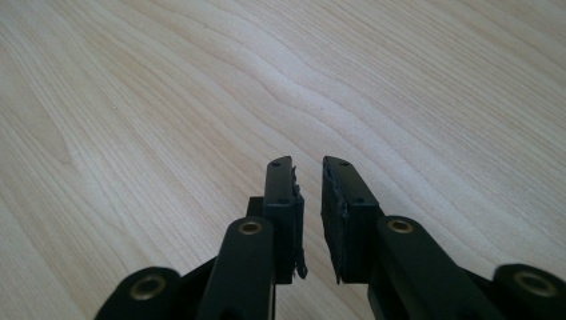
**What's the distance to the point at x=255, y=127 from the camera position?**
15.8 cm

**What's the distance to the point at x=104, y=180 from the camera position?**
15.6 cm

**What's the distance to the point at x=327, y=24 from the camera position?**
17.4 cm

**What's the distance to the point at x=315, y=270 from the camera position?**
13.7 cm

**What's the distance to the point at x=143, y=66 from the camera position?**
17.4 cm

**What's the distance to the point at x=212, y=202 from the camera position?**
14.9 cm

